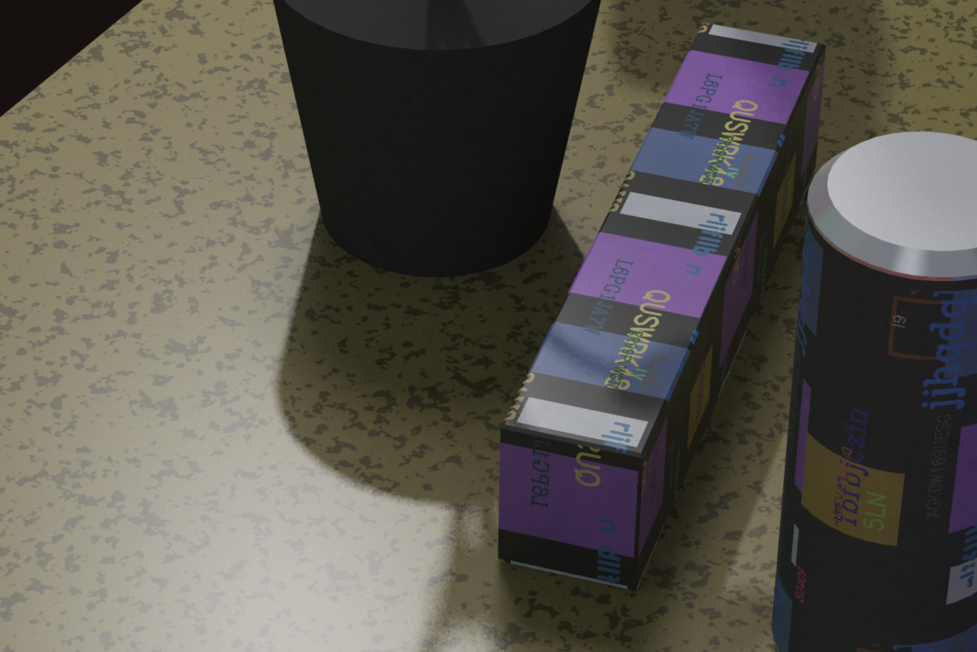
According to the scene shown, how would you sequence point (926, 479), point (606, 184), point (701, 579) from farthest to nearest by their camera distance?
point (606, 184), point (701, 579), point (926, 479)

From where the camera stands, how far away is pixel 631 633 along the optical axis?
84.2 cm

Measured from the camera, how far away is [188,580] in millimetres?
855

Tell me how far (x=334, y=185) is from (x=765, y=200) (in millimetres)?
117

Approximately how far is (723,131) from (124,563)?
203mm

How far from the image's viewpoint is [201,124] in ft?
3.321

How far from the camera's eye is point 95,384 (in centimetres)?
91.6

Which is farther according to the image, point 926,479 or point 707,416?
point 707,416

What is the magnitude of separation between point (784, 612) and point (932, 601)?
0.041 metres

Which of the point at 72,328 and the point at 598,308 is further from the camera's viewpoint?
the point at 72,328

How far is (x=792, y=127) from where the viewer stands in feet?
3.096

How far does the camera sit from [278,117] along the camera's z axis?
1.016m

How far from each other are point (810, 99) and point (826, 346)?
0.693 feet

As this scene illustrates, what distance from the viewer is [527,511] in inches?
33.40

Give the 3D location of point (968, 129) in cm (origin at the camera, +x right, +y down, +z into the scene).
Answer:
(14.0, -5.7, 101.5)

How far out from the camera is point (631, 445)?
0.830 m

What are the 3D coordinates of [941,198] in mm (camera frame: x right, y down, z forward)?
(98, -28, 755)

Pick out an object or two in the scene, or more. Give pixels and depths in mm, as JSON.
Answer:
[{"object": "box", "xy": [659, 310], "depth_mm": 872}]
